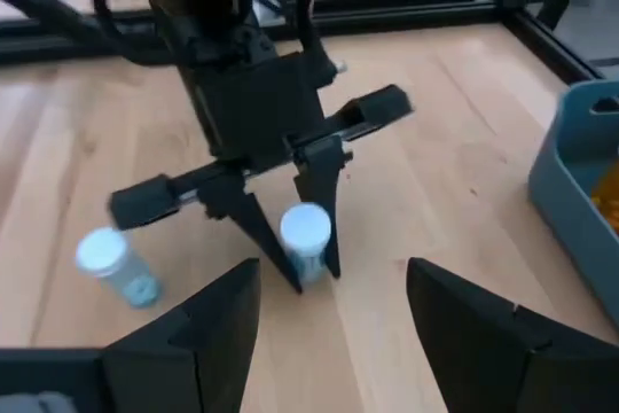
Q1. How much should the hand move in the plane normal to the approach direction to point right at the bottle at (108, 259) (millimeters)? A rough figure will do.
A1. 108 millimetres to the left and 36 millimetres down

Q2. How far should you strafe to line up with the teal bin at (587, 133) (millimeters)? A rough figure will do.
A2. 213 millimetres to the right

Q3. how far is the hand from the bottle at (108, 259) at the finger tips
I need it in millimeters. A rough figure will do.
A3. about 136 millimetres

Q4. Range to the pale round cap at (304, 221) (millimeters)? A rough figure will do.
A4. about 195 millimetres

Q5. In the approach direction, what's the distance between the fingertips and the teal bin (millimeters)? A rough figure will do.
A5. about 191 millimetres

